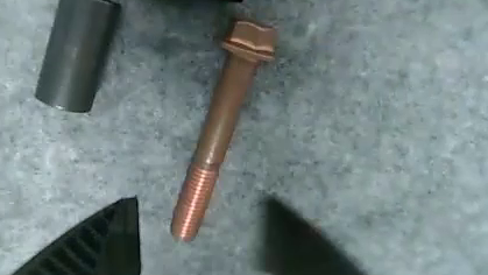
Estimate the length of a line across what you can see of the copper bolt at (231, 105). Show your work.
Real span ≈ 7.3 cm
Edge pixels: (193, 237), (255, 24)
Span in pixels = sqrt((255 - 193)^2 + (237 - 24)^2) = 222 px
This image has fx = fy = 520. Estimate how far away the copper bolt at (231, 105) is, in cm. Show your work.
Depth = focal length * real span / span in pixels = 520 * 7.3 / 222 = 17.1 cm
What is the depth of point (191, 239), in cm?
17.7
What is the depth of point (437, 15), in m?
0.168
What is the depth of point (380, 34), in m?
0.168
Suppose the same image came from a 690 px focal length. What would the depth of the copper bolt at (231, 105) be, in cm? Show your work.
Depth = focal length * real span / span in pixels = 690 * 7.3 / 222 = 22.7 cm
